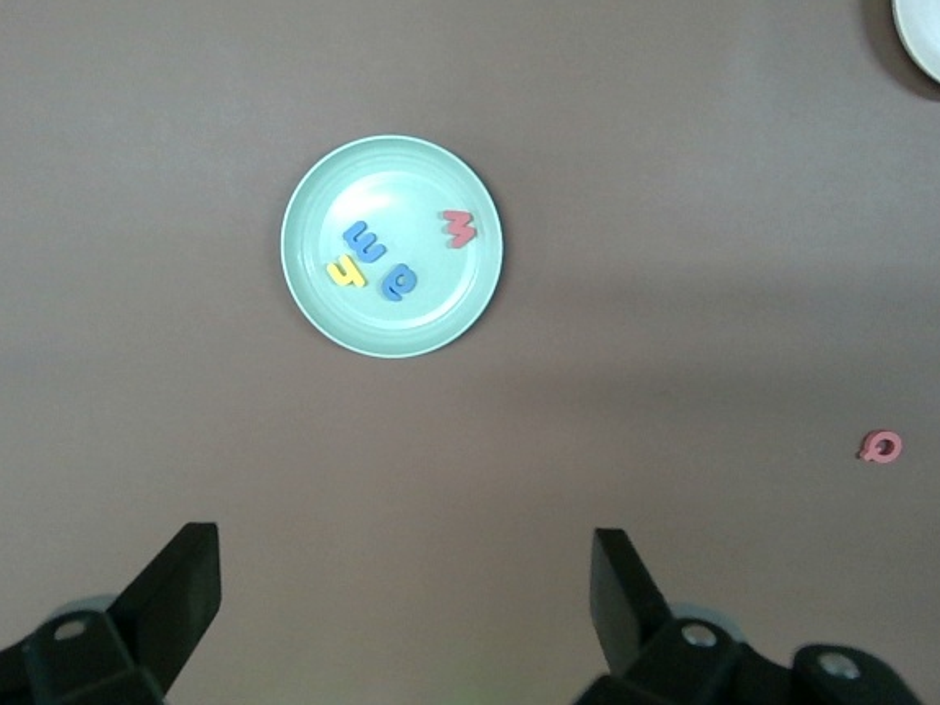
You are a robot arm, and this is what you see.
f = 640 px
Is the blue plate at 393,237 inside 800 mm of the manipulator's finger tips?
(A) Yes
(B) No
(A)

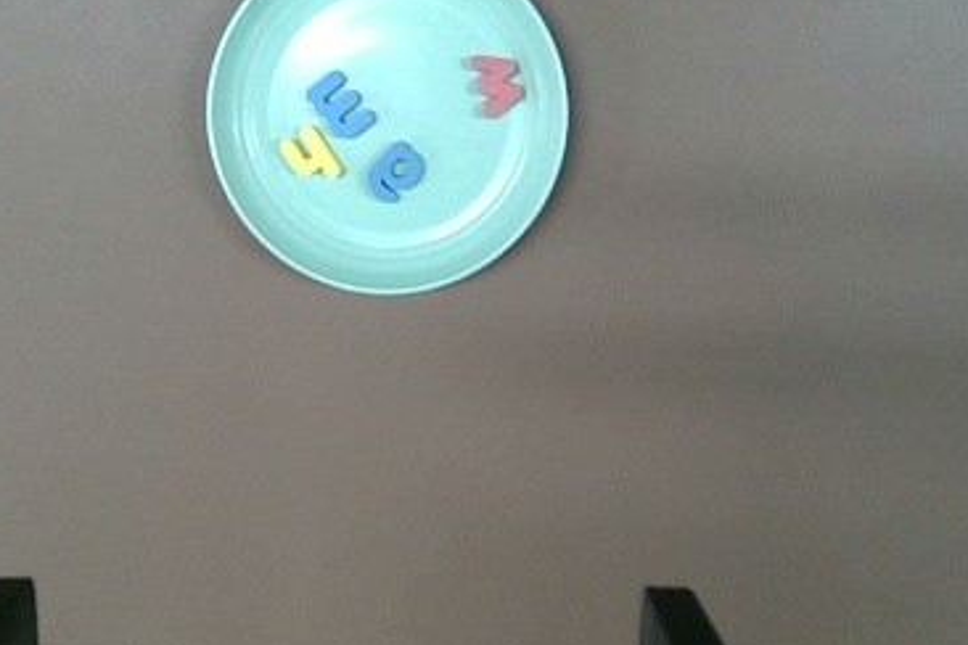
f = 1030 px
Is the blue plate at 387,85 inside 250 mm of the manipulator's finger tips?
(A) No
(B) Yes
(A)

